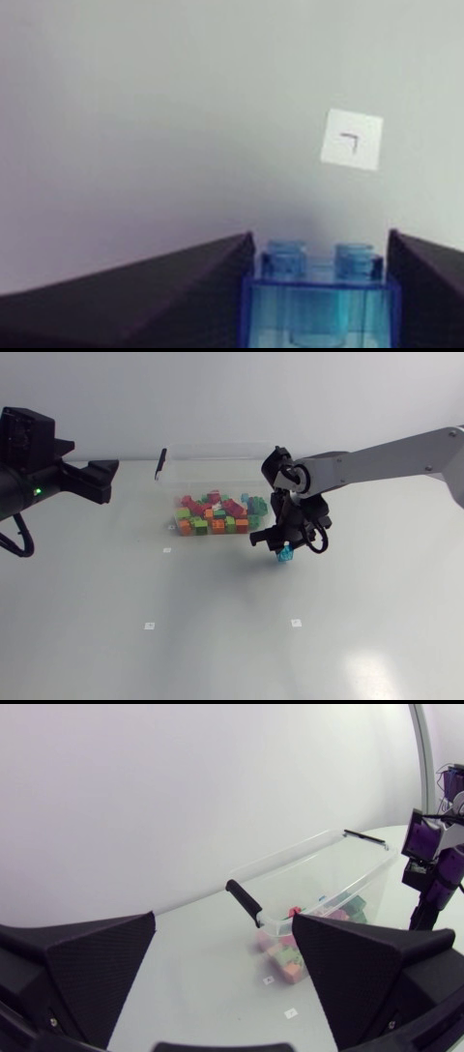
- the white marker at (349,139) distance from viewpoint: 13.7 cm.
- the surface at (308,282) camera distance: 9.1 cm.
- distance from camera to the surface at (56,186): 14.5 cm.
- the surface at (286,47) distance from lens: 13.8 cm.
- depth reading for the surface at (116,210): 14.3 cm.
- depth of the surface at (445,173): 13.5 cm.
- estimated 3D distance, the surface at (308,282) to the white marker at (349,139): 5.7 cm.
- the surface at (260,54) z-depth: 13.9 cm.
